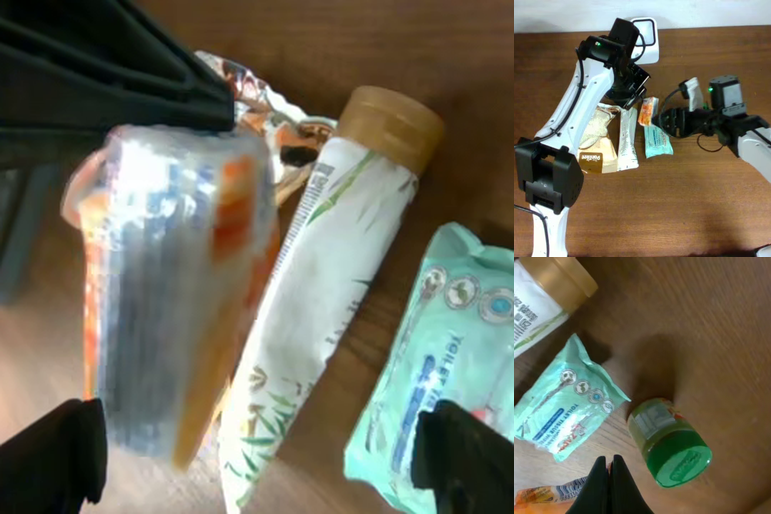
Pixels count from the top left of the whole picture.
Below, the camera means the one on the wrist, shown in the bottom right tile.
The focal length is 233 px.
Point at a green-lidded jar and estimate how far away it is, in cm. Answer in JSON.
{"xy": [670, 444], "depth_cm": 23.1}
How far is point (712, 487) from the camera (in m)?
0.51
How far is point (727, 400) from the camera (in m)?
0.34
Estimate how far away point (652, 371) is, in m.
0.27
